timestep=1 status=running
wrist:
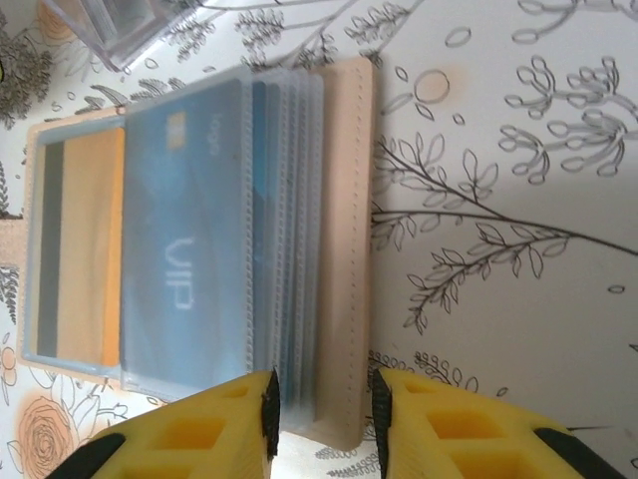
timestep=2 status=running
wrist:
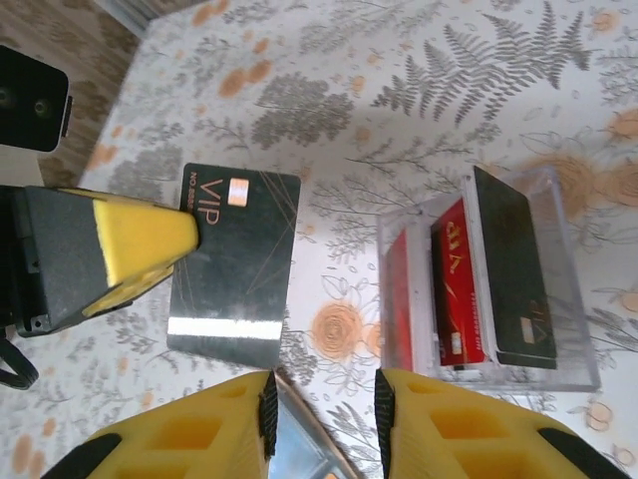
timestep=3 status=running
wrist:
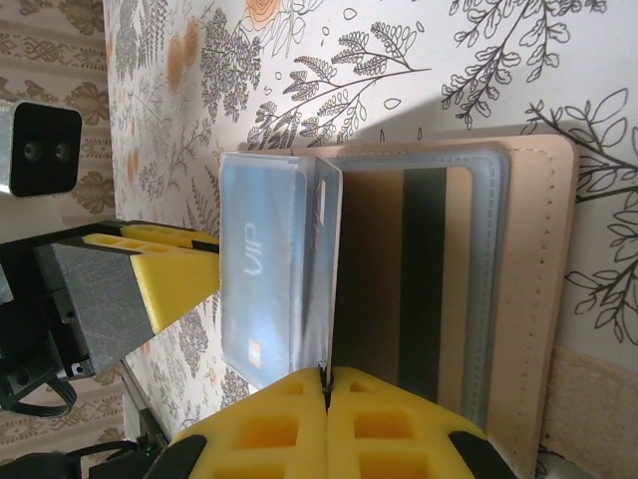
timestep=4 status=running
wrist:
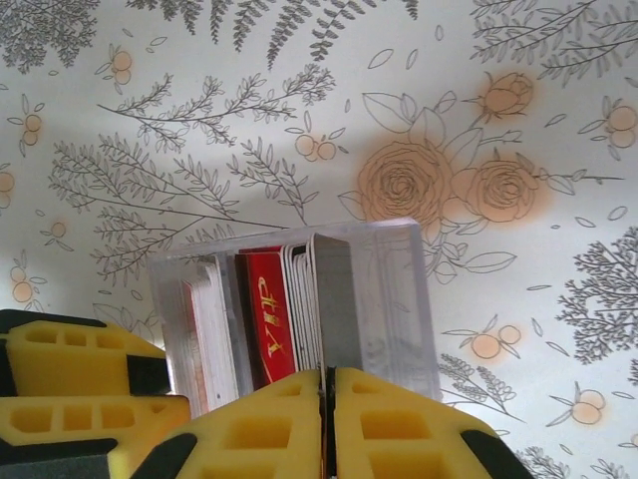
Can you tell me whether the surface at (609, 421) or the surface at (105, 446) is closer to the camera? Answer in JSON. {"answer": "surface at (105, 446)"}
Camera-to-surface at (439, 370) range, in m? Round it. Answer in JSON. {"answer_m": 0.17}
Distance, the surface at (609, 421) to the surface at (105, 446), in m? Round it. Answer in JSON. {"answer_m": 0.19}
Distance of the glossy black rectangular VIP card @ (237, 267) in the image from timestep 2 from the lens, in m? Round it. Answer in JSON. {"answer_m": 0.17}
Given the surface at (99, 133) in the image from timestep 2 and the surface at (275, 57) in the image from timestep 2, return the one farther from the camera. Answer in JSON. {"answer": "surface at (99, 133) in the image from timestep 2"}
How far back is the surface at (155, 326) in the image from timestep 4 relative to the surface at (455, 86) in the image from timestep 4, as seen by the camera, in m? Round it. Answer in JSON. {"answer_m": 0.03}
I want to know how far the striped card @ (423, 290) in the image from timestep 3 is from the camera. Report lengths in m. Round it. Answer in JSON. {"answer_m": 0.10}
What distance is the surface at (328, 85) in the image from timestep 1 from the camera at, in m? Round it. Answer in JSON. {"answer_m": 0.11}
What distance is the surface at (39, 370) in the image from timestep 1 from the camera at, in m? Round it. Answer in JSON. {"answer_m": 0.17}
